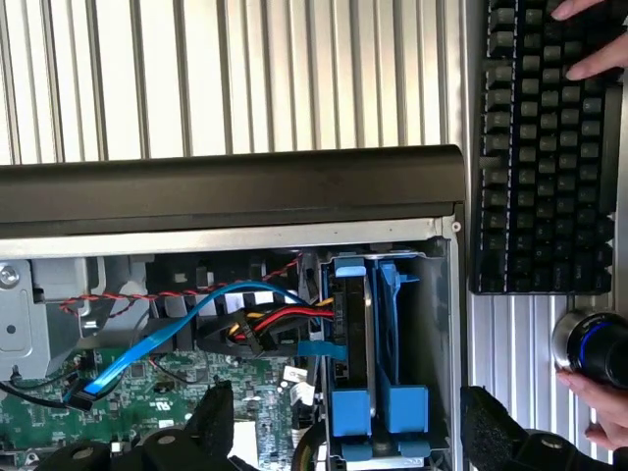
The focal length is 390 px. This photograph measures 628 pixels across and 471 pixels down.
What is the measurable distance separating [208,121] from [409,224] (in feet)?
0.797

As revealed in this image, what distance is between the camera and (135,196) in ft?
0.632

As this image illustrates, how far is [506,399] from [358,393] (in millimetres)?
248

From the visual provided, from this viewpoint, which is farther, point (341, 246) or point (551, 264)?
point (551, 264)

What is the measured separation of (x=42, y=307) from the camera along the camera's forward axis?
0.262m

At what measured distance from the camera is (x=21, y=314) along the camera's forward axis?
0.262m

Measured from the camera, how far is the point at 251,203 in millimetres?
193

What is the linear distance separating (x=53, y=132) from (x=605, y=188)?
19.85 inches

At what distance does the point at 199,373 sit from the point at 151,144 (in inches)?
8.52

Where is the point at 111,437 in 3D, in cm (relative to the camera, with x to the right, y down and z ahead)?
(-18.6, 18.2, 35.2)

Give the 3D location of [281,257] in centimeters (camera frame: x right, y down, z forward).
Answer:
(-2.2, 1.2, 26.2)

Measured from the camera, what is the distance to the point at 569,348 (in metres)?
0.360

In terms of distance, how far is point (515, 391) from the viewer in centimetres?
38.2

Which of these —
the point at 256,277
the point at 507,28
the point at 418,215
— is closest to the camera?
the point at 418,215

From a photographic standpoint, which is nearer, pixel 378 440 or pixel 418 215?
pixel 418 215

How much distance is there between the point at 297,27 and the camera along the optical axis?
35.5 cm

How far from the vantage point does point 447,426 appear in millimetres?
215
